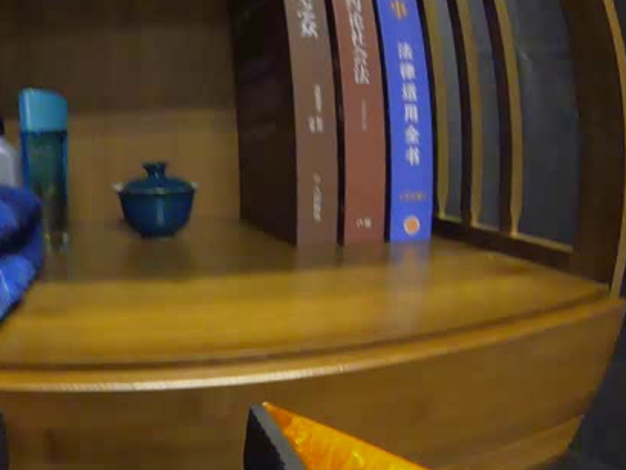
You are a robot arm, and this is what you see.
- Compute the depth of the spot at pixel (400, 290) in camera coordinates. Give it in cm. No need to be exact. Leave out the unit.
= 28
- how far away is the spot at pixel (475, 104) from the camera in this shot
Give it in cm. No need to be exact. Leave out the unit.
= 37
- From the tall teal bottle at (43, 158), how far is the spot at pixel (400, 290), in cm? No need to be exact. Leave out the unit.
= 27
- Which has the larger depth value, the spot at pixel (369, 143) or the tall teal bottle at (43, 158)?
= spot at pixel (369, 143)
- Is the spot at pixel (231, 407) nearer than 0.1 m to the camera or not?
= no
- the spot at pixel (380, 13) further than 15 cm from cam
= yes
